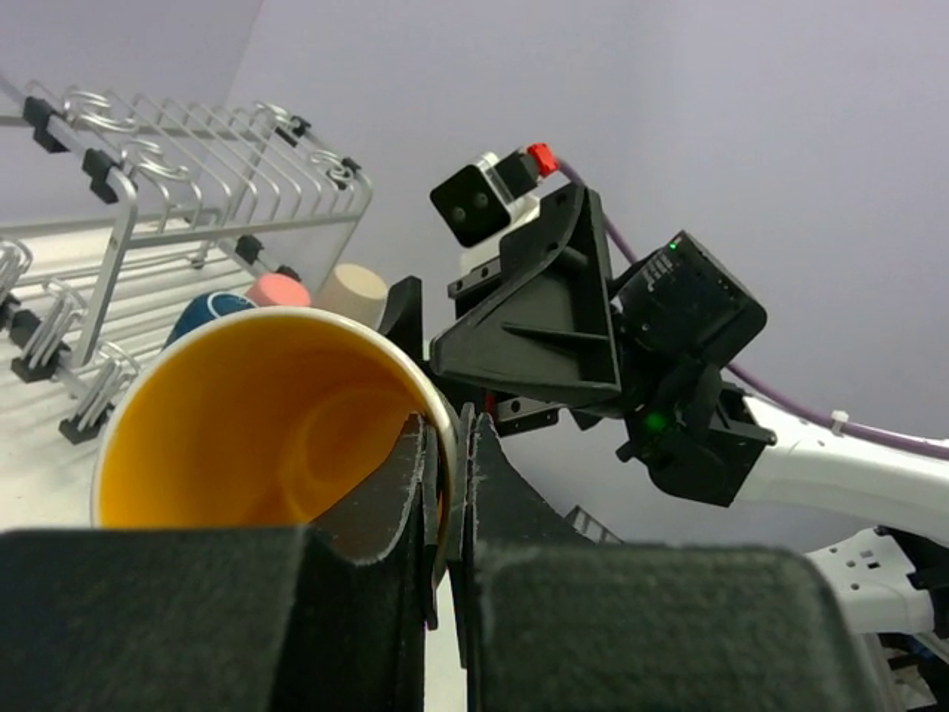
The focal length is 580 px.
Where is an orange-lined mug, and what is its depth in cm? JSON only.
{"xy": [272, 408], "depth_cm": 18.8}
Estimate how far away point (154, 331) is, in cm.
62.7
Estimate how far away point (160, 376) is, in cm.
14.1
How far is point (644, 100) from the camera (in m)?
0.638
